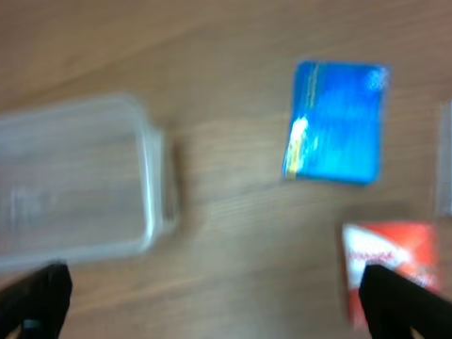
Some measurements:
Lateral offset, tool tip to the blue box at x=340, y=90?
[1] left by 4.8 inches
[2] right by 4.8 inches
[2]
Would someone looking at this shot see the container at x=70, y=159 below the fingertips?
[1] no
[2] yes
[1]
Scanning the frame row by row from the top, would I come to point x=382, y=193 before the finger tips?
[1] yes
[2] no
[1]
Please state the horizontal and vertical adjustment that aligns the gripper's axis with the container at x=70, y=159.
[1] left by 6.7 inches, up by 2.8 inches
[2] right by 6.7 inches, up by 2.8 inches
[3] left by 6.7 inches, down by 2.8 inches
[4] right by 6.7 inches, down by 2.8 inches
[3]
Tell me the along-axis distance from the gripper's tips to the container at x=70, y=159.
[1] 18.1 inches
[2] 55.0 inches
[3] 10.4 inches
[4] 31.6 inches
[3]
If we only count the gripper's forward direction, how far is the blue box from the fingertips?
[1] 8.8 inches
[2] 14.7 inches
[1]
